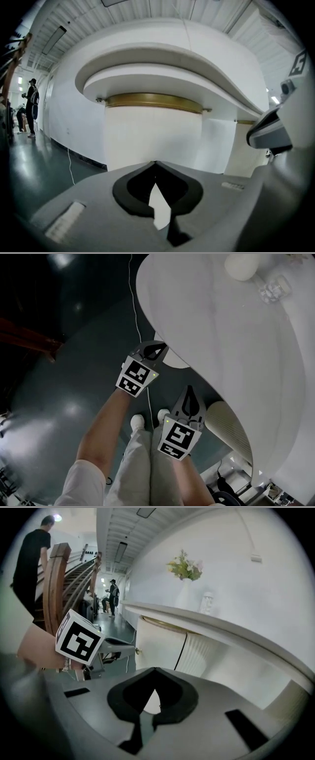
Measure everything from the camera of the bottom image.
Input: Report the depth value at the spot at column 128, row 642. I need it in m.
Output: 1.45 meters
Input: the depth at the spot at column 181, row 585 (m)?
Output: 0.72 meters
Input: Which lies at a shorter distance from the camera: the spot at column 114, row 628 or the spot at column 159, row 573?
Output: the spot at column 159, row 573
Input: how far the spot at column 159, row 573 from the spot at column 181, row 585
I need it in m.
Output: 0.56 meters
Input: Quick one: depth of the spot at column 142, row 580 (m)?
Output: 1.51 meters
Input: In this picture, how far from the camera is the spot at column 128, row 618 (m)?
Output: 2.40 meters
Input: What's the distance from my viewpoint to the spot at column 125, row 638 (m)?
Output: 1.59 meters
